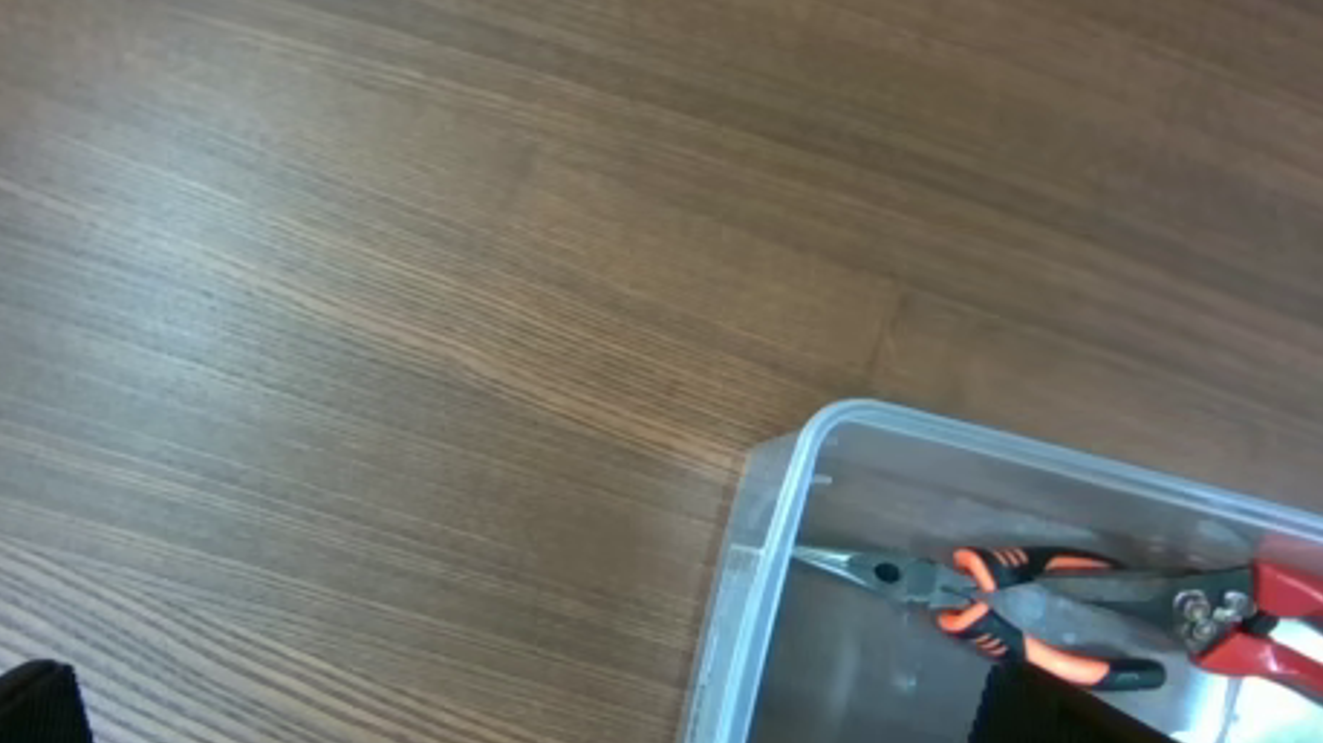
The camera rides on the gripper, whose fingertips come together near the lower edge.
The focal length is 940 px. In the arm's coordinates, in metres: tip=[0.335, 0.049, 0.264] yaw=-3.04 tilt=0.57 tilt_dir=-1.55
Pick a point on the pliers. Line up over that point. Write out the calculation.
Pliers: pixel (1220, 605)
Spot straight below the gripper: (500, 540)
Offset right in the image ≈ 0.278 m
Offset up in the image ≈ -0.022 m
Image right, in the arm's axes = (cos(yaw), sin(yaw)) = (cos(-3.04), sin(-3.04)) = (-0.995, -0.101)
Image up, in the arm's axes = (-sin(yaw), cos(yaw)) = (0.101, -0.995)
Move = offset right * image right + offset up * image up = 0.278 * (-0.995, -0.101) + (-0.022) * (0.101, -0.995) = (-0.279, -0.006) m
Target = tip + move = (0.335, 0.049) + (-0.279, -0.006) = (0.056, 0.043) m
Distance to move = sqrt((-0.279)^2 + (-0.006)^2) = 0.279 m
Lined up already (within 0.02 m)? 0.279 >= 0.02, so no
